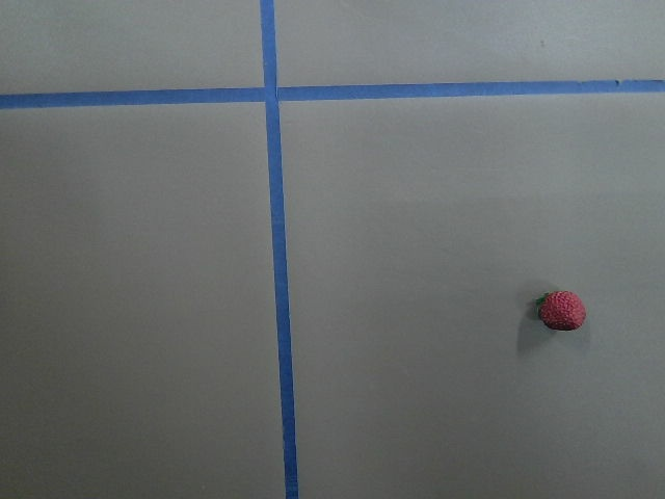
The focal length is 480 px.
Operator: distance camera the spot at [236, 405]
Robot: About 36.4 cm.
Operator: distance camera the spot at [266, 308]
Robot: About 36.1 cm.
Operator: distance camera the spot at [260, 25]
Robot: About 34.5 cm.
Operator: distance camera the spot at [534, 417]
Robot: About 38.3 cm.
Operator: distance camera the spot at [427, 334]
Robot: About 37.2 cm.
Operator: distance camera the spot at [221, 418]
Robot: About 36.4 cm.
